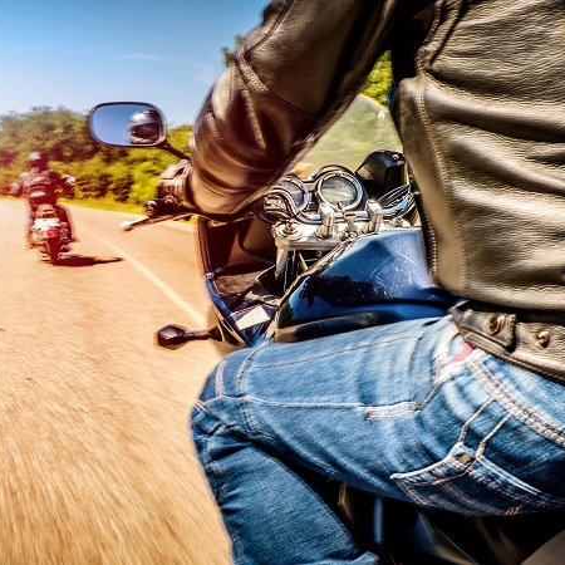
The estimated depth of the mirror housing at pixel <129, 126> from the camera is 109.9 cm.
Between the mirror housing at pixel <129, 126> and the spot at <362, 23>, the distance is 60.5 cm.
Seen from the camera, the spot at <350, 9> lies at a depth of 58.5 cm.
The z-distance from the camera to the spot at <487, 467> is 58.3 cm.
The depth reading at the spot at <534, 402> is 56.0 cm.
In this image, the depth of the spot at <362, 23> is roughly 59.4 cm.
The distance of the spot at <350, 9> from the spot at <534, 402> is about 43.2 cm.
